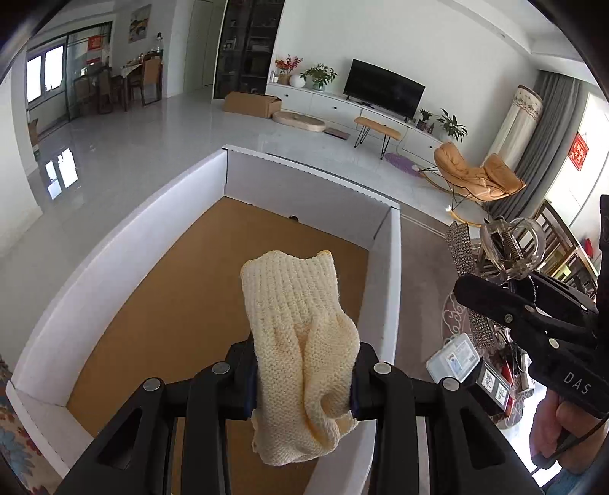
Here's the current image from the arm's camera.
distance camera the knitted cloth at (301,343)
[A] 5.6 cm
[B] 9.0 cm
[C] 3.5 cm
[B] 9.0 cm

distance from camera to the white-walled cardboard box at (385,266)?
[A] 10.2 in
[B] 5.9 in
[A] 10.2 in

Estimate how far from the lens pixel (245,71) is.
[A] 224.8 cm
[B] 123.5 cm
[A] 224.8 cm

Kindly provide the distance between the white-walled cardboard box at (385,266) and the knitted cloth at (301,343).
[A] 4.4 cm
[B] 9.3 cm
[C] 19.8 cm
[C] 19.8 cm

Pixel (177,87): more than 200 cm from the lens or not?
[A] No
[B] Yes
[B] Yes

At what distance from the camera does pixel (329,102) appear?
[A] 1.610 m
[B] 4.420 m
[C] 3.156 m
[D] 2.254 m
[D] 2.254 m

